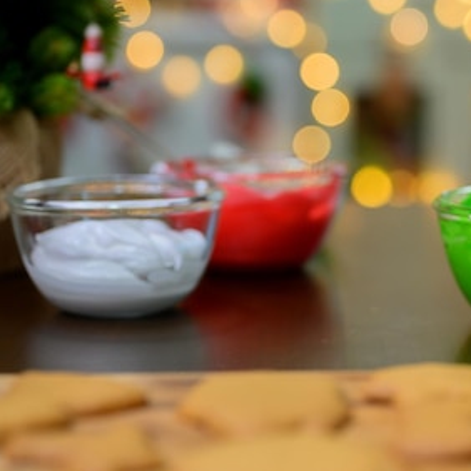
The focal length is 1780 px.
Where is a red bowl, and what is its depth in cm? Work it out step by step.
Pixel: (268, 207)
Opposite edges: (156, 169), (333, 216)
Size in the image = sqrt((333 - 156)**2 + (216 - 169)**2) = 183 px
Actual size ~ 11.9 cm
Depth = focal length * actual size / size in the image = 1780 * 11.9 / 183 = 115.7 cm
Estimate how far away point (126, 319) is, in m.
1.02
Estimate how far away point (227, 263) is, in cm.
115.4
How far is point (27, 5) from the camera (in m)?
1.13
